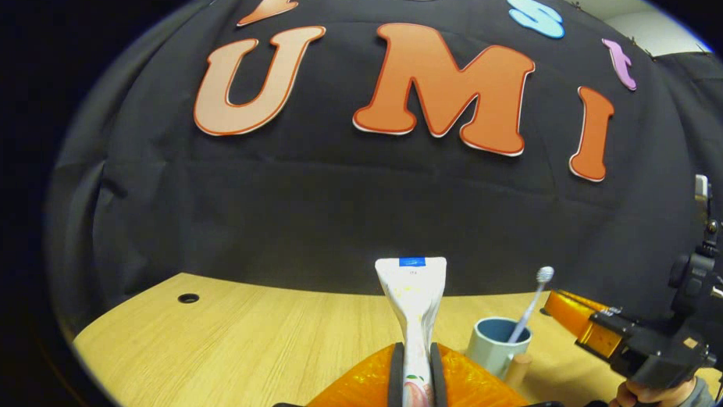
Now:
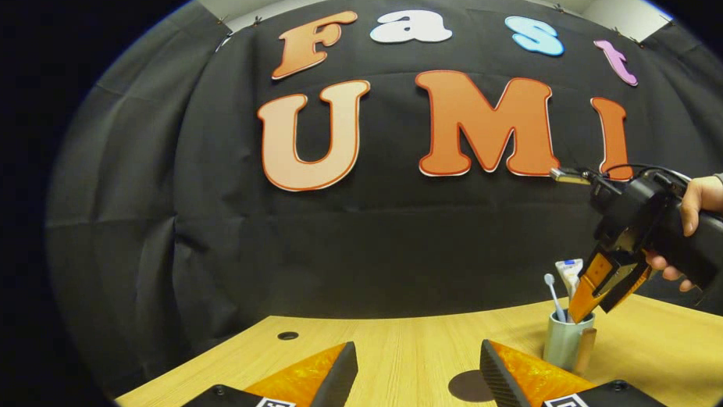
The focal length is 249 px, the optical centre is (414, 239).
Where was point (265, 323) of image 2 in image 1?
[173, 281]
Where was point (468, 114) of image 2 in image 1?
[426, 70]
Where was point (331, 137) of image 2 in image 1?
[266, 79]
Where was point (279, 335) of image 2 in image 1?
[180, 297]
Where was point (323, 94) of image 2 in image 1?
[274, 38]
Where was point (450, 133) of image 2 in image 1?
[399, 87]
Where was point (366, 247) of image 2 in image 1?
[279, 206]
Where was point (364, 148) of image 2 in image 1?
[298, 93]
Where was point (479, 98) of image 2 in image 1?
[445, 56]
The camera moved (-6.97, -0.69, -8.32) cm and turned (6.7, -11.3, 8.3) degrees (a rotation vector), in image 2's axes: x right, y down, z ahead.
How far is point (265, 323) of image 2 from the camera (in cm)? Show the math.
Same point in image 1: (173, 281)
Lens distortion: too large to triangulate
Estimated depth ≈ 57.2 cm
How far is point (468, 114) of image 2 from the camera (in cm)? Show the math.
Same point in image 1: (426, 70)
Lens distortion: too large to triangulate
Estimated depth ≈ 50.5 cm
